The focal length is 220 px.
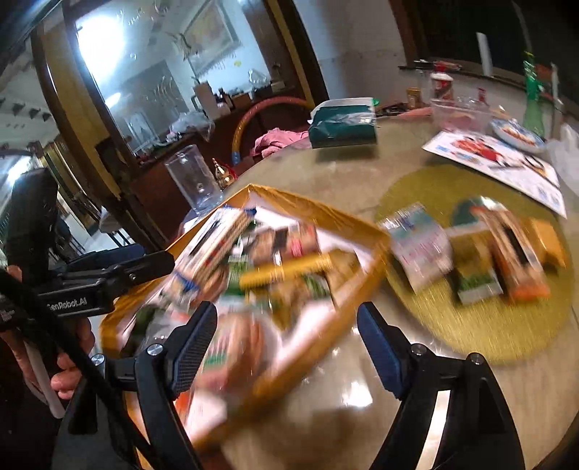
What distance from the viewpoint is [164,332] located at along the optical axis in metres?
0.191

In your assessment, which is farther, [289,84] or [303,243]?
[289,84]

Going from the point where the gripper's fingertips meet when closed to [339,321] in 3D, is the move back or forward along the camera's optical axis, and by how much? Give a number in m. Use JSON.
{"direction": "forward", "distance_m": 0.031}

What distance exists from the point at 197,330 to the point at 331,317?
9.4 centimetres

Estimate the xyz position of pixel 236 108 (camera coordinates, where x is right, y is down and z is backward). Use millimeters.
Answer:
(-306, -830, -1160)

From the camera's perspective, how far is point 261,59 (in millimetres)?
1207

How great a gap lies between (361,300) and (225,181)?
1.490 feet

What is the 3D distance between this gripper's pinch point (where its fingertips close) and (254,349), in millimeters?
49

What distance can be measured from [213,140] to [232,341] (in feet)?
4.076

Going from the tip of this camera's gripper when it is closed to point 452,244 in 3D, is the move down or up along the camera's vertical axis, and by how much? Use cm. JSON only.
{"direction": "up", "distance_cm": 3.6}

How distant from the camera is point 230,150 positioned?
1.205m

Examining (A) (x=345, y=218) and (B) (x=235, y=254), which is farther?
(B) (x=235, y=254)

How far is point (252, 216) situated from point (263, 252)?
78 millimetres

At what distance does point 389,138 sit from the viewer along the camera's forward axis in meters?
0.445

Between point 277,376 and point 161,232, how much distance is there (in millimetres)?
1244

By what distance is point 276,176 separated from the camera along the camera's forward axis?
0.481m

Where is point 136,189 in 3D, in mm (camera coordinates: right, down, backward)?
(-805, -295, -976)

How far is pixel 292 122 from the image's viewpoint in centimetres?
139.9

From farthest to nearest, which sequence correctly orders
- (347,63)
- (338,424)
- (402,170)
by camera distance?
1. (347,63)
2. (402,170)
3. (338,424)

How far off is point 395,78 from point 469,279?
1.662 metres

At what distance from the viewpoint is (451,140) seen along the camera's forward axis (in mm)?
338

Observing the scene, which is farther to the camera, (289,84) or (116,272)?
(289,84)

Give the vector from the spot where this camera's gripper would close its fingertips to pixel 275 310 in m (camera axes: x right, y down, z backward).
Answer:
(-0.011, 0.017, -0.045)

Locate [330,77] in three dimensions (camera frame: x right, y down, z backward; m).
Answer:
(0.366, -1.399, -1.457)

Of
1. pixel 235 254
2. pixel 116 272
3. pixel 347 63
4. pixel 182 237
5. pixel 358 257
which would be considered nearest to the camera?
pixel 116 272

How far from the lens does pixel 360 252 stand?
0.720 ft

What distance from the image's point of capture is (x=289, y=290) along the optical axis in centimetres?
18.2
